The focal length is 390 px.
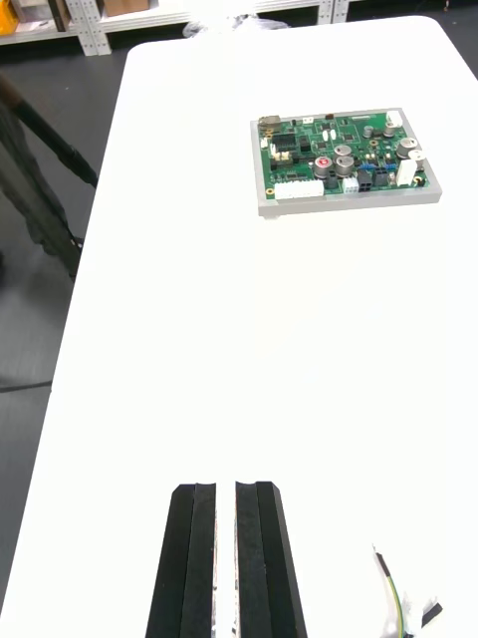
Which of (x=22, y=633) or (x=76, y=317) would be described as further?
(x=76, y=317)

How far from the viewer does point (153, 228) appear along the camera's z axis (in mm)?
636

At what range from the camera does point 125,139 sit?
768 millimetres

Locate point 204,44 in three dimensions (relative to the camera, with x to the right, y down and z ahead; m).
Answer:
(-0.077, -0.678, 0.960)

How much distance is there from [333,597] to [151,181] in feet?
2.135

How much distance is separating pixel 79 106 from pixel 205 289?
1912 mm

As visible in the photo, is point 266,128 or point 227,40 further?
point 227,40

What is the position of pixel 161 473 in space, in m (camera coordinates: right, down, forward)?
(-0.082, 0.172, 0.431)

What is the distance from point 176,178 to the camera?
2.283 feet

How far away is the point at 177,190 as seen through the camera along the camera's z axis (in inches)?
26.78

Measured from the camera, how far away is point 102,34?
220.3 cm

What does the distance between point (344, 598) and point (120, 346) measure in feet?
1.230

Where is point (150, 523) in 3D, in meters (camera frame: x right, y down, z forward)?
(-0.088, 0.215, 0.404)

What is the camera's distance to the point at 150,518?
1.333 feet

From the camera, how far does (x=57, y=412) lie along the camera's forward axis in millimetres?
480

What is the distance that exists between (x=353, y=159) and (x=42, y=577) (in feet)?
1.800

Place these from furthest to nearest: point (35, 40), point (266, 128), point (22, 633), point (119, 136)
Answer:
1. point (35, 40)
2. point (119, 136)
3. point (266, 128)
4. point (22, 633)

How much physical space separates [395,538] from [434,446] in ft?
0.355

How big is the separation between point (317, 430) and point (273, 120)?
38.5cm

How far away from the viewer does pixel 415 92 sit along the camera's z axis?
0.778 meters

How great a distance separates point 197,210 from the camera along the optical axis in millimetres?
650

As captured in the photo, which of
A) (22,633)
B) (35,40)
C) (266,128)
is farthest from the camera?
(35,40)
